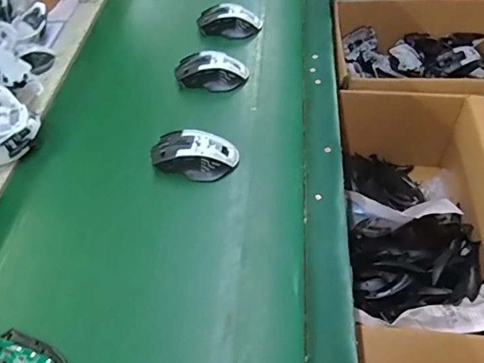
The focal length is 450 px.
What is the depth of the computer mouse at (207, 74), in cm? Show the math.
Endpoints: (176, 67), (248, 79)
Real size ≈ 12.0 cm
Size in the image = √((248 − 176)² + (79 − 67)²) = 73 px
Depth = focal length × real size / size in the image = 450 × 12.0 / 73 = 74.0 cm
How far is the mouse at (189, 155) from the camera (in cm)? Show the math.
Endpoints: (155, 143), (235, 168)
Real size ≈ 11.4 cm
Size in the image = √((235 − 155)² + (168 − 143)²) = 84 px
Depth = focal length × real size / size in the image = 450 × 11.4 / 84 = 61.1 cm
